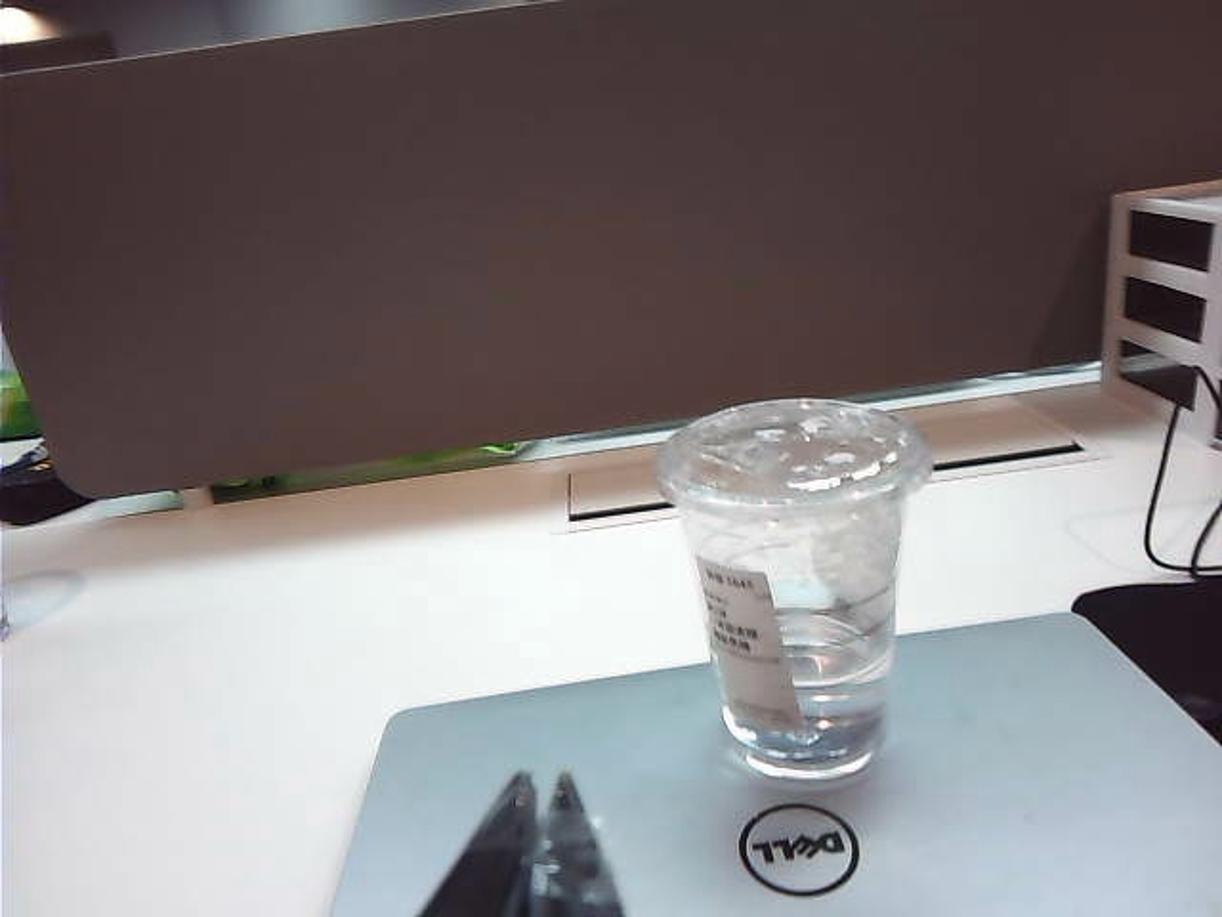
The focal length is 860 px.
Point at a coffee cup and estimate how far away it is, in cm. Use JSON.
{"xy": [799, 583], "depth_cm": 30.8}
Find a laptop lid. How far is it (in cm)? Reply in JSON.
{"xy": [1012, 765], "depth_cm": 33.0}
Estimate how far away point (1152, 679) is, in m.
0.385
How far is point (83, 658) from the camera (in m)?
0.537
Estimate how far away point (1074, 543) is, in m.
0.517
